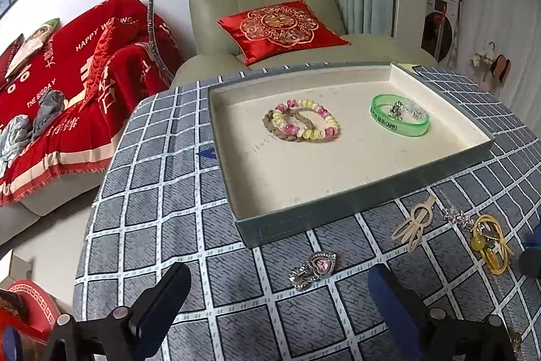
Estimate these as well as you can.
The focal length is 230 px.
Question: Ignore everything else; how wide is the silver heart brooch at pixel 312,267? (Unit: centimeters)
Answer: Roughly 1.6 centimeters.

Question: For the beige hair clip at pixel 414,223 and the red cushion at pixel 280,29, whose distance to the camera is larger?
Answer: The red cushion.

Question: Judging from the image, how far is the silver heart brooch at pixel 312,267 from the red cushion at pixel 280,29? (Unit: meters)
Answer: Roughly 0.884 meters.

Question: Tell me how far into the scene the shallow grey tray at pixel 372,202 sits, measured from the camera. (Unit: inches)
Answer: Roughly 6.4 inches.

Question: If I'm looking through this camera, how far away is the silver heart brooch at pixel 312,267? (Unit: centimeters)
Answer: Roughly 14.4 centimeters.

